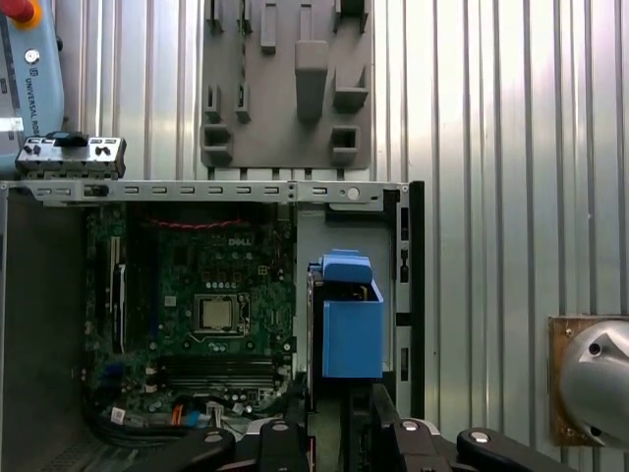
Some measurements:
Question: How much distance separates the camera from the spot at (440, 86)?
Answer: 19.2 inches

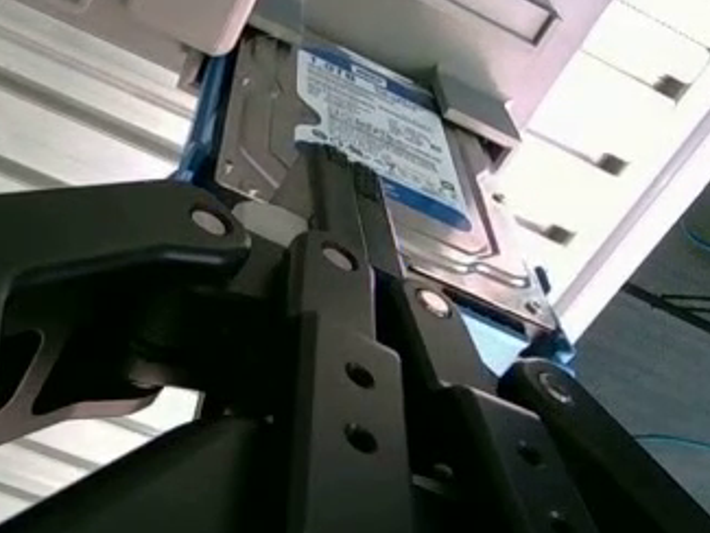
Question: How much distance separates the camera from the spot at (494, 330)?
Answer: 9.1 inches

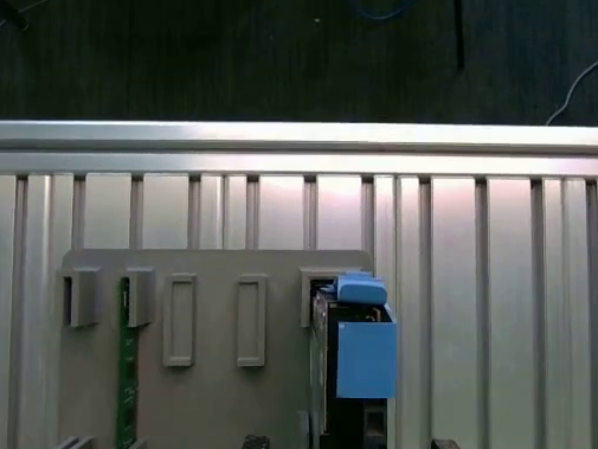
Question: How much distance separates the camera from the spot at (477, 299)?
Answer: 12.5 inches

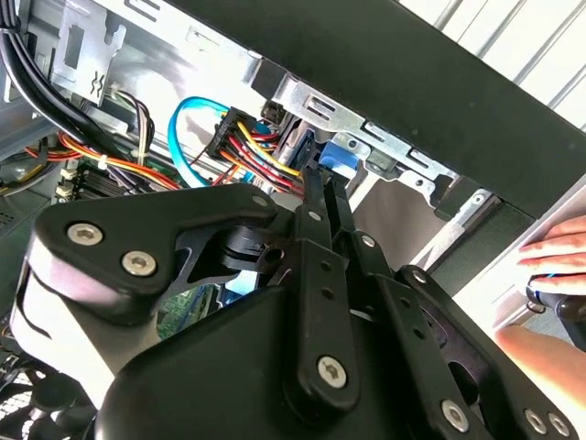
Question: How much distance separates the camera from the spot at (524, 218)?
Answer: 5.9 inches

